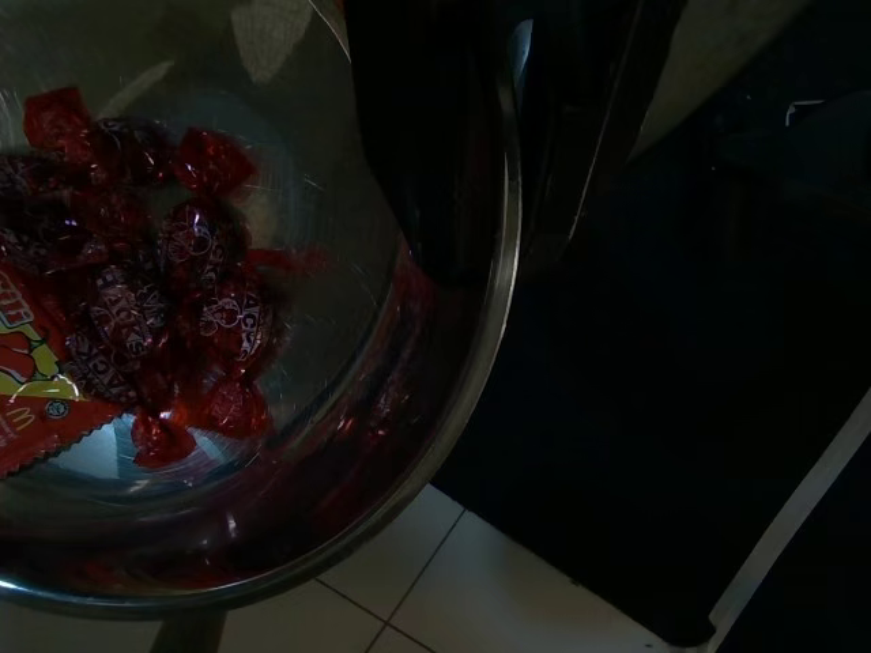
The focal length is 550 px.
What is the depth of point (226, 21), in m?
0.124
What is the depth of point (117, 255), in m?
0.135
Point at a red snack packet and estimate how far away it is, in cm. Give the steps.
Location: (210, 166)
Edges: (184, 139), (234, 189)
Apparent size = √((234 − 184)² + (189 − 139)²) = 71 px
Physical size ≈ 1.7 cm
Distance = focal length × physical size / apparent size = 550 × 1.7 / 71 = 13.2 cm
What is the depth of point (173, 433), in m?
0.140
